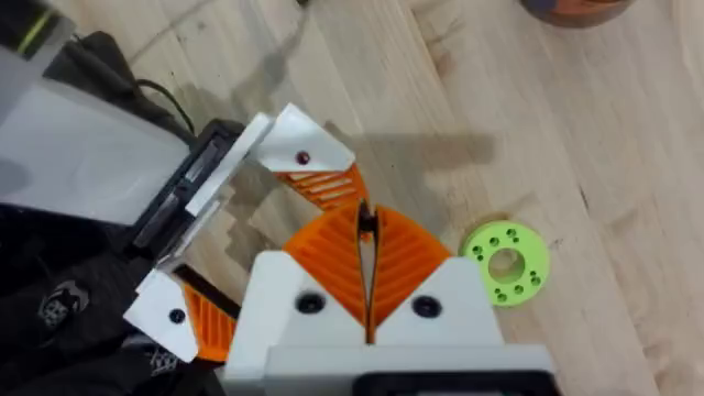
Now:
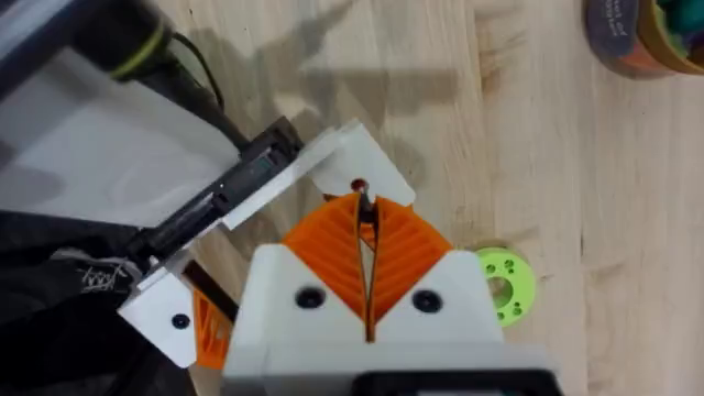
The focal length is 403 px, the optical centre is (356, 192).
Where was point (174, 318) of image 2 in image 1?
[171, 313]
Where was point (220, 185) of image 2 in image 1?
[180, 179]
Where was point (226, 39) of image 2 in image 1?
[204, 88]
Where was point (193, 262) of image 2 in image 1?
[184, 264]
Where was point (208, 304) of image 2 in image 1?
[201, 298]
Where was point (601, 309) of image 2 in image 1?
[628, 263]
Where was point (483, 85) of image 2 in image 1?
[437, 69]
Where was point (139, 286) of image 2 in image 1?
[137, 290]
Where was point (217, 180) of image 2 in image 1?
[174, 174]
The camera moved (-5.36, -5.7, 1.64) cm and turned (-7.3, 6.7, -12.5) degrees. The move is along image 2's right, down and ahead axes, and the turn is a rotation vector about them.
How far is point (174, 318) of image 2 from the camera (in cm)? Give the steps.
Same point in image 1: (171, 313)
Lens distortion: small
Corrected for the turn = (171, 313) rotated by (7.3, -6.7, 12.5) degrees = (98, 216)
Disparity in y = 216 - 318 = -102 px
Pixels from centre = 216 - 192 = 24 px
Depth = (focal length * move down - pixels from centre * move ahead) / disparity = (403 * (-5.7) - 24 * 1.64) / (-102) = (-2297.1 - 39.36) / (-102) = -2336.46 / (-102) = 22.9 cm
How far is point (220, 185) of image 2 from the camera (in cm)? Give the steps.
Same point in image 1: (180, 179)
Lens distortion: small
Corrected for the turn = (180, 179) rotated by (7.3, -6.7, 12.5) degrees = (130, 79)
Disparity in y = 79 - 185 = -106 px
Pixels from centre = 79 - 192 = -113 px
Depth = (focal length * move down - pixels from centre * move ahead) / disparity = (403 * (-5.7) - (-113) * 1.64) / (-106) = (-2297.1 - (-185.32)) / (-106) = -2111.78 / (-106) = 19.9 cm
